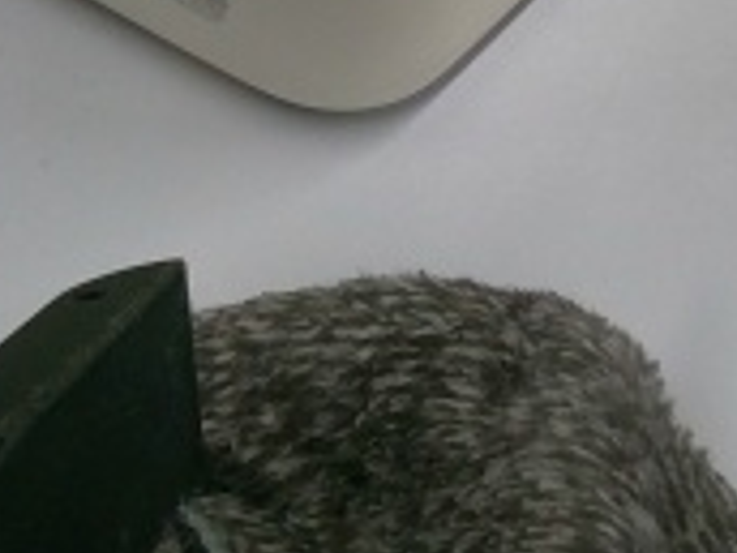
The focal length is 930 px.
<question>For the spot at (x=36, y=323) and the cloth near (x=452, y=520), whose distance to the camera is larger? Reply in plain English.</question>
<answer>The cloth near (x=452, y=520), by depth.</answer>
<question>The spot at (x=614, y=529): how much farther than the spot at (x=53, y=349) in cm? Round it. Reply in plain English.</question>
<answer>Roughly 3 cm farther from the camera.</answer>
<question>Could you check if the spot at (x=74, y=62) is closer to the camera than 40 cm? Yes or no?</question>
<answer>yes</answer>
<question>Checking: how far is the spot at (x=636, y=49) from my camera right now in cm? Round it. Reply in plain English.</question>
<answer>Depth: 24 cm.</answer>
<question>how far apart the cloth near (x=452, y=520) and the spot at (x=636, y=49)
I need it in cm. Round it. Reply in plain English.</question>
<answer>Around 16 cm.</answer>
